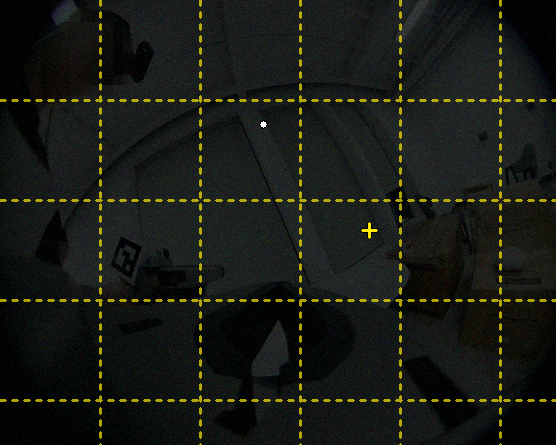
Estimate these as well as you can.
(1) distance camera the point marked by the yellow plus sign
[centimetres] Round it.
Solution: 136 centimetres
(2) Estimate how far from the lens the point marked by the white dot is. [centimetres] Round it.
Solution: 126 centimetres
